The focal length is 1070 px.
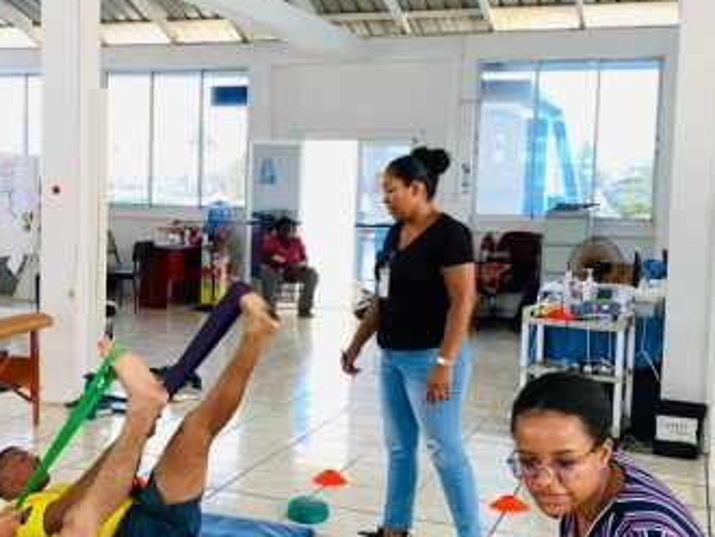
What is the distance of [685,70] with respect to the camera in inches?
247

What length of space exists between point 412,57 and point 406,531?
9.99m

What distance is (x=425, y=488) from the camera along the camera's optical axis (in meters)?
5.22

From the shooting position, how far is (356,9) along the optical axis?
44.0 feet

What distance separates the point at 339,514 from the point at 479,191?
8.96m

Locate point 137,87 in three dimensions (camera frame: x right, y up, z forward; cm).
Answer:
(-310, 256, 1492)

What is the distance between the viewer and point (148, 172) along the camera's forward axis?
14986 mm

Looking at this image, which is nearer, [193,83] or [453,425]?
[453,425]

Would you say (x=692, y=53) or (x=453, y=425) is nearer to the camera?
(x=453, y=425)

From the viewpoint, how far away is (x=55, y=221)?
684 centimetres

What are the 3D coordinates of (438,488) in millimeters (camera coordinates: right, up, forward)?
(379, -1048, 5201)

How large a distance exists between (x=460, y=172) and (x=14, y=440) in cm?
837

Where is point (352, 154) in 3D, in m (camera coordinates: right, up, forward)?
(-0.09, 1.46, 13.89)

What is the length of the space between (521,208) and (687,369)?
709cm

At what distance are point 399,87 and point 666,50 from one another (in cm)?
307

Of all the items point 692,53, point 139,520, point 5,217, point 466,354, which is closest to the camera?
point 139,520

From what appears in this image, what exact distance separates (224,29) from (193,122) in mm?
1346

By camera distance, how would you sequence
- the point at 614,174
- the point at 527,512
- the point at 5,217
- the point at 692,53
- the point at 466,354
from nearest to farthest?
the point at 466,354, the point at 527,512, the point at 692,53, the point at 5,217, the point at 614,174

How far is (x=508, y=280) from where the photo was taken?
40.5ft

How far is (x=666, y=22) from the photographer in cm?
1269

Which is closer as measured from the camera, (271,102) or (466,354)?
(466,354)

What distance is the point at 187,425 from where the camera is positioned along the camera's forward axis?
3.23 m

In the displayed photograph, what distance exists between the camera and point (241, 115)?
14.6 meters
